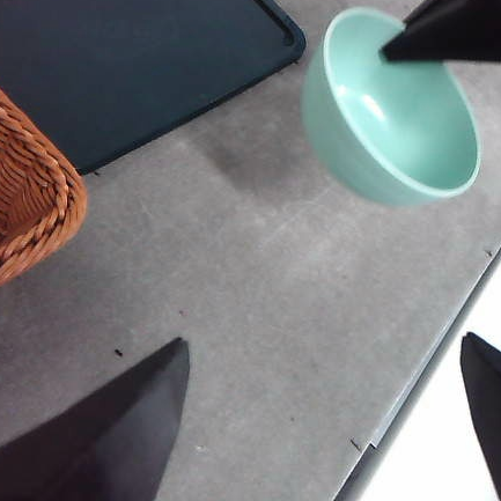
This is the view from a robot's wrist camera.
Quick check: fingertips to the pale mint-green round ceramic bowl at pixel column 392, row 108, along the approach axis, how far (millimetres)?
Roughly 267 millimetres
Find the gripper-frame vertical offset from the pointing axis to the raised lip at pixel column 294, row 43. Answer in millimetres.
57 millimetres up
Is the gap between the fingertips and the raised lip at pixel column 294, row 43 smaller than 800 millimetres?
Yes
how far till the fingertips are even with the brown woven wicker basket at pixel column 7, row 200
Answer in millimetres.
Roughly 175 millimetres
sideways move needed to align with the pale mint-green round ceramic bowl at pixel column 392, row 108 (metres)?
0.045 metres to the right
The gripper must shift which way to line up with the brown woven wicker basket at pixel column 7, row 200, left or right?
Left
